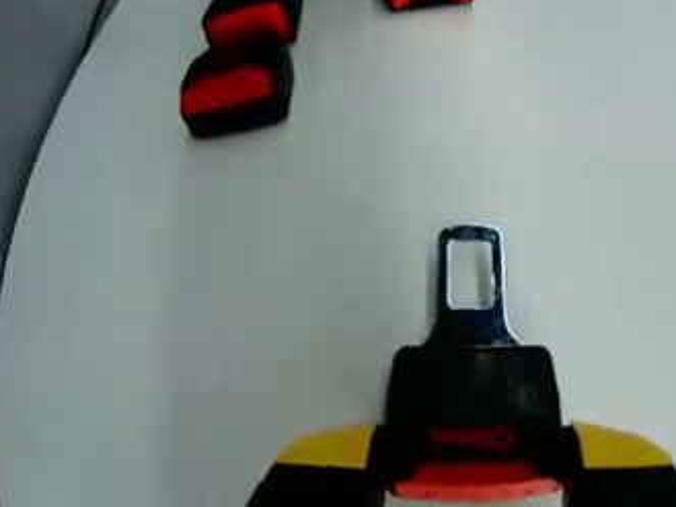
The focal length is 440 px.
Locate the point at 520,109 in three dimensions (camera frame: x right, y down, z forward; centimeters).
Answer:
(7.7, -6.3, 17.0)

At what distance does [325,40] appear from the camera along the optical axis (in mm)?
214

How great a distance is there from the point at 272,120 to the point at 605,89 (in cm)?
15.6

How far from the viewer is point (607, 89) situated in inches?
6.50

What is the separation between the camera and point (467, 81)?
7.17 inches

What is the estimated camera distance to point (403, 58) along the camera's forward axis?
19.6 cm

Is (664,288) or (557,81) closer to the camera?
(664,288)

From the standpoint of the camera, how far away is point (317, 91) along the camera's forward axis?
19.8 cm

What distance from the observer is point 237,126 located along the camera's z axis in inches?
7.43

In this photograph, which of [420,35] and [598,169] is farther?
[420,35]

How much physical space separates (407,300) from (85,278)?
0.155 meters

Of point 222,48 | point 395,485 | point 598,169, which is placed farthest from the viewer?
point 222,48

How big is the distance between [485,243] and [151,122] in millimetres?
187

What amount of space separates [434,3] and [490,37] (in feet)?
0.126

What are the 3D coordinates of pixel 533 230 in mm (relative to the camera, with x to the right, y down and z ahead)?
(71, -8, 147)

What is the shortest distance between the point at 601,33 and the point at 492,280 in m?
0.159

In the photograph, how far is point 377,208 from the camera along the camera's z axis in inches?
6.51

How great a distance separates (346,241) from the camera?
163 mm

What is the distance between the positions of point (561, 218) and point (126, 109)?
24.1cm

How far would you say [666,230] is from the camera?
133 mm

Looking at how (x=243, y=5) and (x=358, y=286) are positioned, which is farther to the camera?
(x=243, y=5)

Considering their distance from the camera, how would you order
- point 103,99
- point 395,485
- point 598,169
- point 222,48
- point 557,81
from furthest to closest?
point 103,99 > point 222,48 > point 557,81 > point 598,169 > point 395,485

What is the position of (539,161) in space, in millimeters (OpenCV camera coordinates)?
(80, -38, 158)
